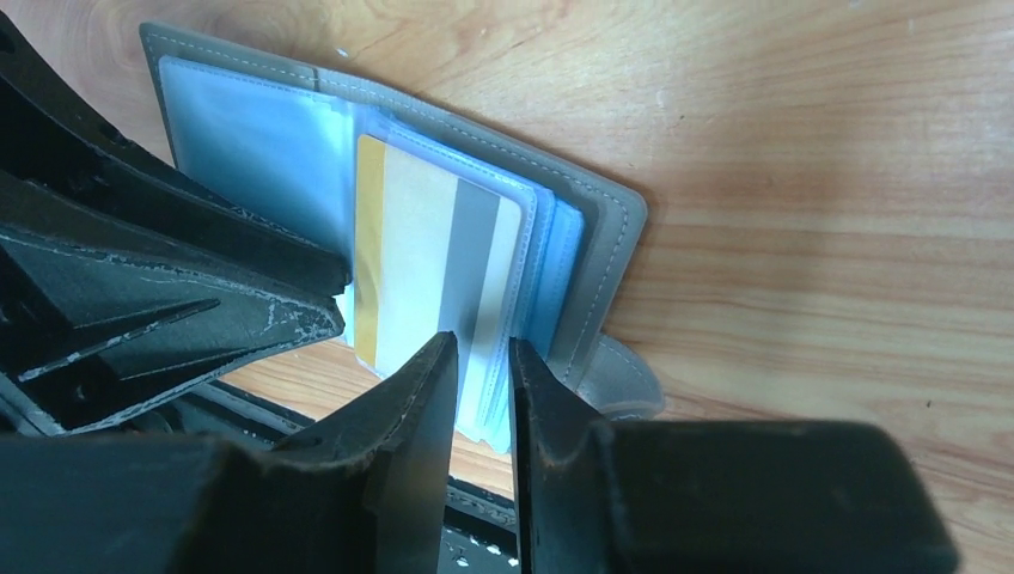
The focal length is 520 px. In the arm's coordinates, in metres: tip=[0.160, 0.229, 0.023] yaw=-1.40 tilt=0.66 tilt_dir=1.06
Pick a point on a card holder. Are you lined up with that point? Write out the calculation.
Card holder: pixel (610, 206)
Spot straight below the gripper: (483, 344)
Error right in the image ~ 0.031 m
Error up in the image ~ 0.044 m
Image right, in the arm's axes = (cos(yaw), sin(yaw)) = (cos(-1.40), sin(-1.40)) = (0.170, -0.985)
Image up, in the arm's axes = (-sin(yaw), cos(yaw)) = (0.985, 0.170)
Move = error right * image right + error up * image up = 0.031 * (0.170, -0.985) + 0.044 * (0.985, 0.170) = (0.049, -0.023) m
New position = tip + move = (0.160, 0.229) + (0.049, -0.023) = (0.209, 0.206) m
Distance to move = sqrt(0.049**2 + (-0.023)**2) = 0.054 m
Lined up (within 0.02 m)? 0.054 >= 0.02, so no
